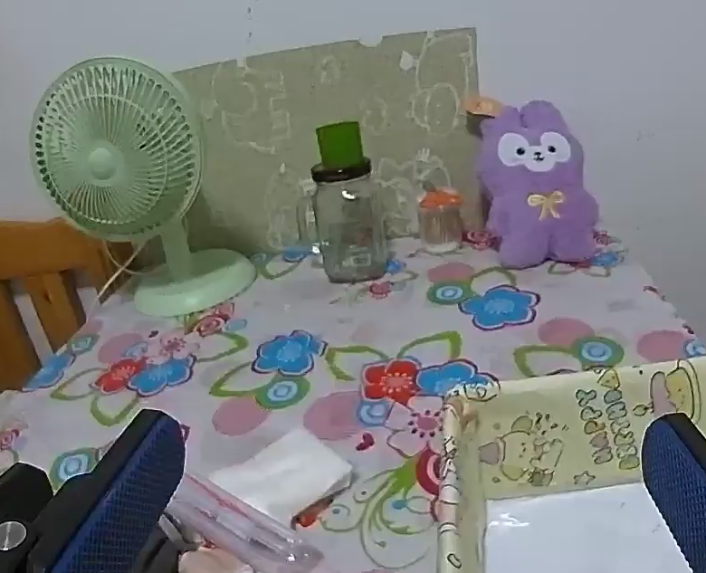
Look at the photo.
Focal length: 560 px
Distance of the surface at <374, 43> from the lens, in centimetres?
around 68.6 centimetres

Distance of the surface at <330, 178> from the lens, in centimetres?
around 62.9 centimetres

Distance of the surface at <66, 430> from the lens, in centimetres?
around 47.6 centimetres

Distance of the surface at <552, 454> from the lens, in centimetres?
around 29.5 centimetres

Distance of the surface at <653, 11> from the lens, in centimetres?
around 61.2 centimetres

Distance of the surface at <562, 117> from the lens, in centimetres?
around 67.6 centimetres

